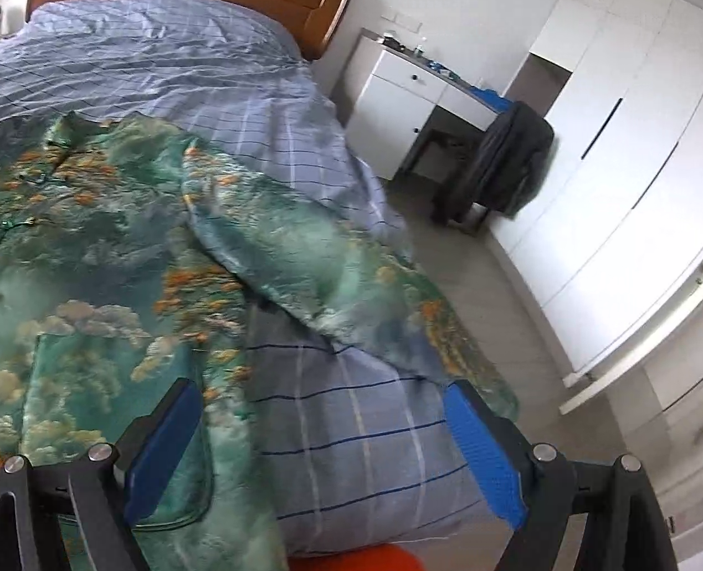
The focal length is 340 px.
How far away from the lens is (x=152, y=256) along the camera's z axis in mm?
269

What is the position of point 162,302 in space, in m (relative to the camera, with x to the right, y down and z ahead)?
(-0.150, 0.014, 0.241)

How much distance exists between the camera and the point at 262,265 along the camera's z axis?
12.51 inches

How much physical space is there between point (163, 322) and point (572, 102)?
2300mm

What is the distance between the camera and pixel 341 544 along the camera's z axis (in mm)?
201

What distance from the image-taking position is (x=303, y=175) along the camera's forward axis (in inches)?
20.16

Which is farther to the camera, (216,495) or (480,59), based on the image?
(480,59)

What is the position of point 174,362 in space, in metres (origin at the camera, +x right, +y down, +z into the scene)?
(-0.122, 0.054, 0.210)

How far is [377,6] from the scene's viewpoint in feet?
4.774

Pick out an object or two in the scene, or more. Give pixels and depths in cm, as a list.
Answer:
- white desk (411,85): 146.7 cm
- jacket (50,289): 19.4 cm

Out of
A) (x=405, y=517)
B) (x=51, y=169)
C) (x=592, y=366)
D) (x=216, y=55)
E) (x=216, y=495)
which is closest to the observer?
(x=216, y=495)

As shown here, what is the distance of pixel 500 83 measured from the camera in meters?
1.968

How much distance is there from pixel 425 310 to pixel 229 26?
1428 millimetres

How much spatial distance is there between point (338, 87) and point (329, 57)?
20.1 cm

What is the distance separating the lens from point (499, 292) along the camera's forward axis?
1837 mm

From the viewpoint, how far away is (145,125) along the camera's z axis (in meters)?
0.395

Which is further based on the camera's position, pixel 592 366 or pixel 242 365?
pixel 592 366

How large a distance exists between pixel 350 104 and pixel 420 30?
76.8cm
